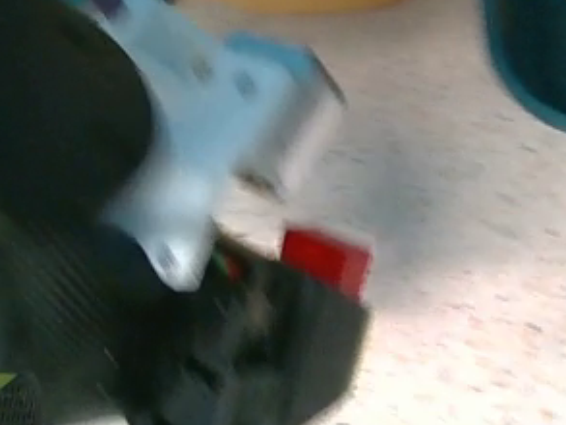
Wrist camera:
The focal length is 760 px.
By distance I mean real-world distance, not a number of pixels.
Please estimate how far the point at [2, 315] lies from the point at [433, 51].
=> About 10.7 inches
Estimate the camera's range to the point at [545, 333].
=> About 12.5 inches
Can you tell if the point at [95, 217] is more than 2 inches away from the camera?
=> Yes
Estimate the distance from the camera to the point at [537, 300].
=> About 12.6 inches
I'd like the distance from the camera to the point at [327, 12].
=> About 15.3 inches
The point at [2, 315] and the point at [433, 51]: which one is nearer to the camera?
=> The point at [2, 315]
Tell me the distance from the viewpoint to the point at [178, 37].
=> About 8.9 inches
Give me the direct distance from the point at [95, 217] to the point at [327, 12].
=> About 11.4 inches
